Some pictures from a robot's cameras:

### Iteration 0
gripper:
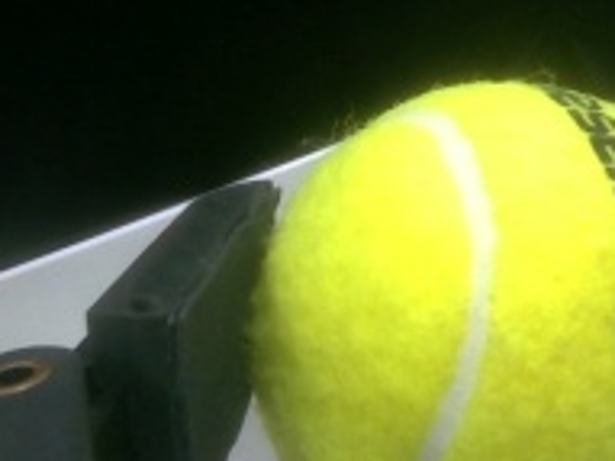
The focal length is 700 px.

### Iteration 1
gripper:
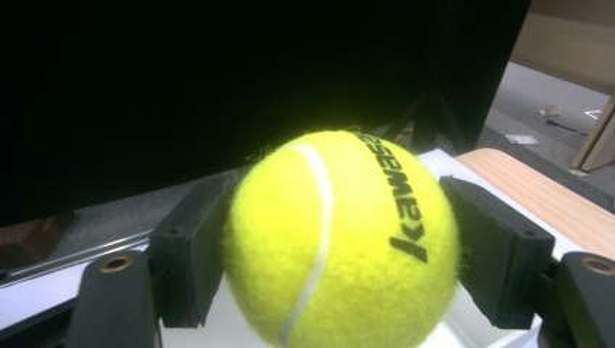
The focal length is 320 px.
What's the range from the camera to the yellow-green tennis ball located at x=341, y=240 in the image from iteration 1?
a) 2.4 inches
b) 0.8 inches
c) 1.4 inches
a
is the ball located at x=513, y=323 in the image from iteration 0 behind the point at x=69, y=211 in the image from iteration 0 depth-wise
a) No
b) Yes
a
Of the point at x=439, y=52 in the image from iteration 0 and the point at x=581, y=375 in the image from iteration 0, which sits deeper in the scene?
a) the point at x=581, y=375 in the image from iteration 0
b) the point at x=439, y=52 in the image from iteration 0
b
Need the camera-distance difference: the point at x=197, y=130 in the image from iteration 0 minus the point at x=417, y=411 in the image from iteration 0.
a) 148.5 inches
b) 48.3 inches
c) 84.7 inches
b
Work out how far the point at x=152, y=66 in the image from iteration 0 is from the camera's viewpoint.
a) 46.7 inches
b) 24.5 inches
a
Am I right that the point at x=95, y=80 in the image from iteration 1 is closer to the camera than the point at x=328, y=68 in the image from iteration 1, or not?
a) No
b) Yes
b
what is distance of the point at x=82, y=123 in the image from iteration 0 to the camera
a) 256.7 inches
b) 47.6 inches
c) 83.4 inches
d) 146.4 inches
b
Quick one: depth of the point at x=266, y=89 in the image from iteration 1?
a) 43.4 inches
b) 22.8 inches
a
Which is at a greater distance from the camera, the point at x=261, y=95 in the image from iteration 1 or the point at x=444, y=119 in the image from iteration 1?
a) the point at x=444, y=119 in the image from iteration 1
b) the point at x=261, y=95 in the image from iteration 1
a
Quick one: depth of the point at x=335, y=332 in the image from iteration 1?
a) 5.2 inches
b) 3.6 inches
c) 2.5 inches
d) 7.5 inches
c
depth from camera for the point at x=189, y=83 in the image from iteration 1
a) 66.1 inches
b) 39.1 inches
b
